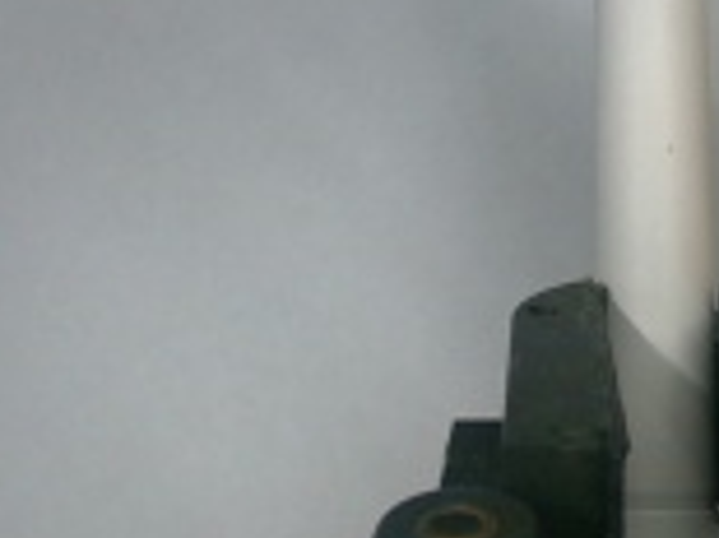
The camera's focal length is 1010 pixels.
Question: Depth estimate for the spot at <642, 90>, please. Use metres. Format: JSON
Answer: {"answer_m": 0.090}

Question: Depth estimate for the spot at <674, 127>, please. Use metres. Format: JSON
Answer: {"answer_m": 0.088}

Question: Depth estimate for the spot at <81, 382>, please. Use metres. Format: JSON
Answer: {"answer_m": 0.175}

